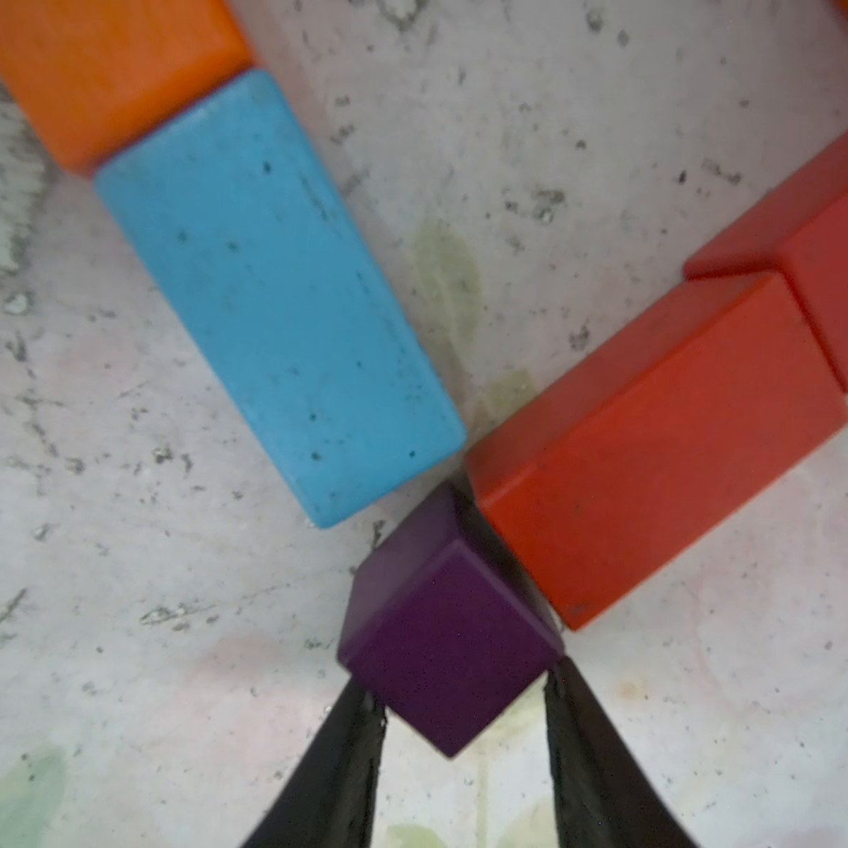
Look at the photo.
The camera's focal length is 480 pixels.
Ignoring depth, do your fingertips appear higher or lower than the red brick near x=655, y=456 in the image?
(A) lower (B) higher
A

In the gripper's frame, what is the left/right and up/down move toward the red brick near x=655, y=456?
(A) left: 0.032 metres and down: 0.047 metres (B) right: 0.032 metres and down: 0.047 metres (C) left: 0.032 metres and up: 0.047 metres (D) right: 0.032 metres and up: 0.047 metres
D

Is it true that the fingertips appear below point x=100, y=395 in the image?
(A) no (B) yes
B

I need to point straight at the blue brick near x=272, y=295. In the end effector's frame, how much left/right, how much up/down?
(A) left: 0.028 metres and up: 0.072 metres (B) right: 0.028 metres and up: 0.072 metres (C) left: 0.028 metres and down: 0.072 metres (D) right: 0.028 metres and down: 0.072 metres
A

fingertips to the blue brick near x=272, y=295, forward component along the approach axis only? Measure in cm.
0.6 centimetres

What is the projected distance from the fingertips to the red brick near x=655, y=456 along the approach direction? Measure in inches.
0.2 inches

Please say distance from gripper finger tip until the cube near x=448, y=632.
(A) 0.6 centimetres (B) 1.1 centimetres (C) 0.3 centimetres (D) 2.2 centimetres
D

